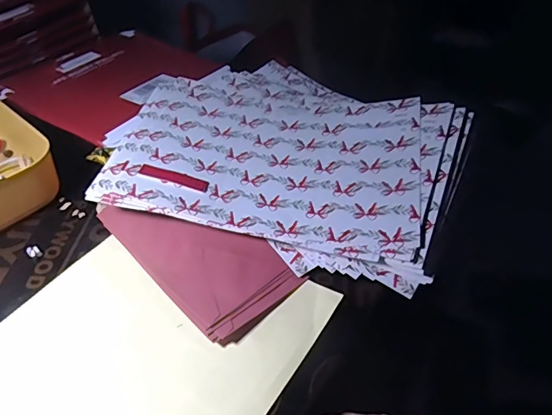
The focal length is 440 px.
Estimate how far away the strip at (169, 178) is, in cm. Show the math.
Opposite edges: (140, 168), (208, 187)
Physical size ≈ 6.3 cm
Size in pixels = √((208 − 140)² + (187 − 168)²) = 71 px
Depth = focal length × physical size ÷ size in pixels = 440 × 6.3 ÷ 71 = 39.0 cm
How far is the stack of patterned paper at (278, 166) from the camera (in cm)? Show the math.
Opposite edges: (112, 129), (447, 210)
Physical size ≈ 33.9 cm
Size in pixels = √((447 − 112)² + (210 − 129)²) = 345 px
Depth = focal length × physical size ÷ size in pixels = 440 × 33.9 ÷ 345 = 43.2 cm
